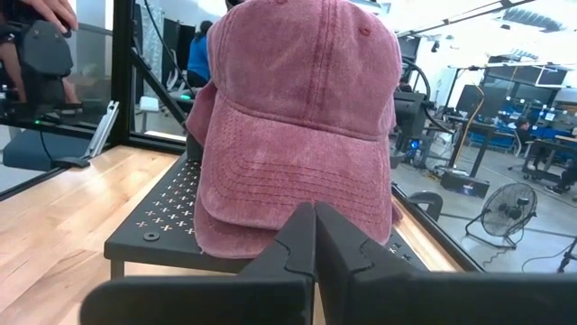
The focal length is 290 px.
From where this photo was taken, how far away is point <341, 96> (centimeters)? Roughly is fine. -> 19 cm
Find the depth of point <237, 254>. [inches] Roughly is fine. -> 6 in
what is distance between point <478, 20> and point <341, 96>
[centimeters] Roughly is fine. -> 607 cm
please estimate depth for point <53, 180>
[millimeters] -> 498 mm
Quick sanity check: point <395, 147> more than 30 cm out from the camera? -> yes
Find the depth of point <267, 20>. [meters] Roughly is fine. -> 0.17 m
